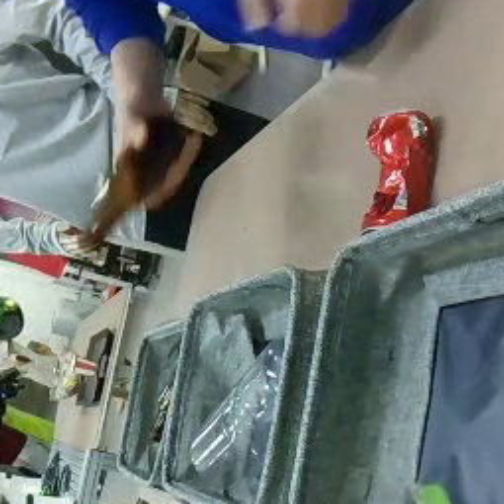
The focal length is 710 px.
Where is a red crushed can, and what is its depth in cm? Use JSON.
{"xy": [402, 137], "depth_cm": 58.5}
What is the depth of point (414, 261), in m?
0.503
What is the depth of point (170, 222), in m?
1.375
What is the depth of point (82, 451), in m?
2.516
